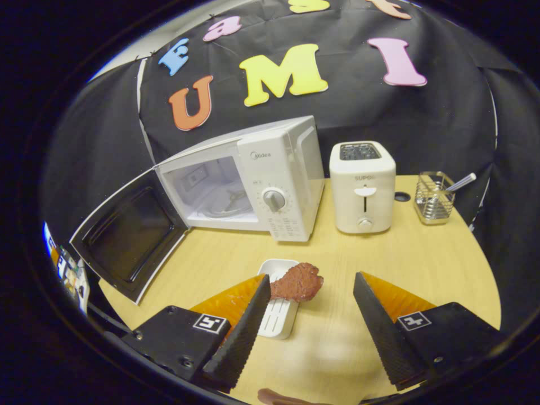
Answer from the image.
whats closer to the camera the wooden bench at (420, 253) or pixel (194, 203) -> The wooden bench at (420, 253)
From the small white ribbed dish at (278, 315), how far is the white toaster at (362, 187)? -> Approx. 270 mm
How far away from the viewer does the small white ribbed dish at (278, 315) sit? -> Approx. 202 mm
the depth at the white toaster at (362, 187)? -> Approx. 285 mm
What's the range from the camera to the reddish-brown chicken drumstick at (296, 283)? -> Approx. 200 mm
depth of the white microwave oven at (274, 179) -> Approx. 295 mm
